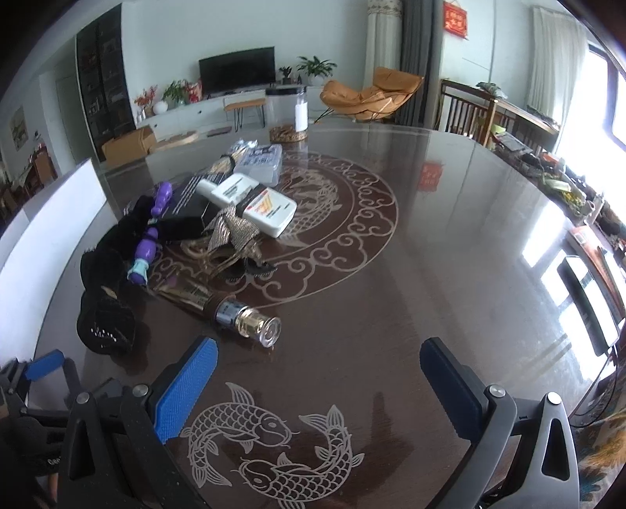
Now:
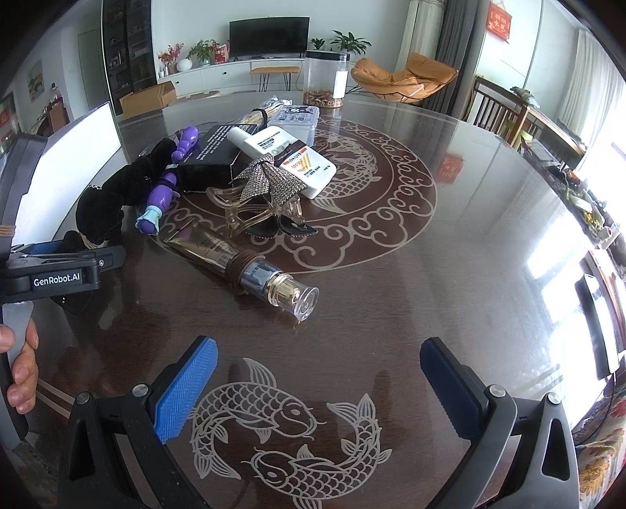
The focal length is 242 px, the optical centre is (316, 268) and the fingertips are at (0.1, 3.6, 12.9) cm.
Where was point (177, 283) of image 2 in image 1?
[167, 325]
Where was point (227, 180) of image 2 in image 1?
[200, 230]
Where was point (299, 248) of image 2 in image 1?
[267, 283]
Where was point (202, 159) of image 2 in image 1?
[177, 212]
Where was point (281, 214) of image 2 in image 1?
[247, 256]
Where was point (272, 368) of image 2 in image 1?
[251, 389]
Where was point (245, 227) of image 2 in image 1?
[218, 271]
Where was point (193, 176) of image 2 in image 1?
[172, 228]
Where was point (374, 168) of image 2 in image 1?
[335, 196]
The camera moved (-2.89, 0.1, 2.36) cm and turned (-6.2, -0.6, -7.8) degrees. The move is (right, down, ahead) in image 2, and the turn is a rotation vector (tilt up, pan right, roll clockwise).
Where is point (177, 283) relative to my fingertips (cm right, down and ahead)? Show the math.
In image 1: (167, 325)
Lens distortion: too large to triangulate
Depth ≈ 16.7 cm
Right of the camera ≈ -11.0 cm
Down from the camera ≈ 1.2 cm
Offset = (right, down, depth) − fingertips = (-11.0, 1.2, 16.7) − (0.1, 3.6, 12.9) = (-11.1, -2.4, 3.8) cm
Would closing now pinch that exact spot? no
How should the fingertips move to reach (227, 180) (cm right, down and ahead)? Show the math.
In image 1: (200, 230)
Lens distortion: too large to triangulate
Depth ≈ 21.4 cm
Right of the camera ≈ -8.8 cm
Down from the camera ≈ -8.5 cm
Offset = (right, down, depth) − fingertips = (-8.8, -8.5, 21.4) − (0.1, 3.6, 12.9) = (-8.9, -12.1, 8.5) cm
Would closing now pinch that exact spot? no
